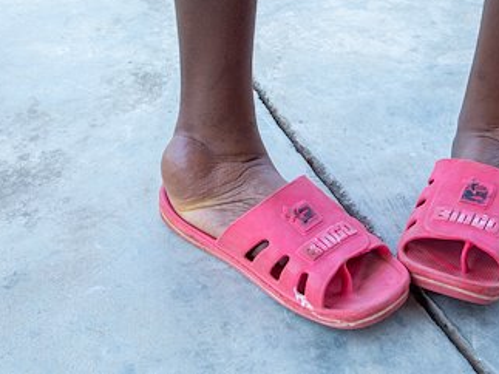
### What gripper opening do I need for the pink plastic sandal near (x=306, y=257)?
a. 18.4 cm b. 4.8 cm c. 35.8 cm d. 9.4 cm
d

